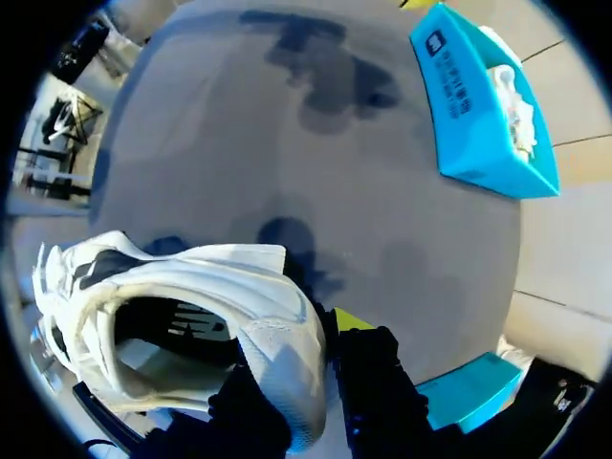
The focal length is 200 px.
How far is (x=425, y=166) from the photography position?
265mm

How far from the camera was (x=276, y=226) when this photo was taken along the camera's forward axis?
0.242 metres

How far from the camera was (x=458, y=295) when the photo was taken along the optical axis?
0.290 metres

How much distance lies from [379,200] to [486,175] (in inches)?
7.22

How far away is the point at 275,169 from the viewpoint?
237 mm

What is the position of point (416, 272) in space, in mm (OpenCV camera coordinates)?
(145, 55, 273)

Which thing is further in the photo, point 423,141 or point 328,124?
point 423,141

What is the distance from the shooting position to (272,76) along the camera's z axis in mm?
226

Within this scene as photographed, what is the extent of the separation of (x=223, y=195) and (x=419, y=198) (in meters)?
0.270

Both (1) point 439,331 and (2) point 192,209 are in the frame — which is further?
(1) point 439,331

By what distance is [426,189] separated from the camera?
0.267 meters

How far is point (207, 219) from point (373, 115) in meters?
0.271

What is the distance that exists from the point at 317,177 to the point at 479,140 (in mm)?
225

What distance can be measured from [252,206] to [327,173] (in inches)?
3.99

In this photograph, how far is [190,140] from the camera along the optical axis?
21.6cm

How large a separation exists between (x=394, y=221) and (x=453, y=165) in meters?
0.129

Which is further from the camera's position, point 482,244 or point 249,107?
point 482,244

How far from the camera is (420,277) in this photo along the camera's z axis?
0.274 meters

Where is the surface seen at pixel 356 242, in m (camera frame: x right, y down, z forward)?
(0.048, 0.009, 0.256)

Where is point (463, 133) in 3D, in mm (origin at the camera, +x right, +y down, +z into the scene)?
(203, -144, 203)

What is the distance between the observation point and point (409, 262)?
27.0cm
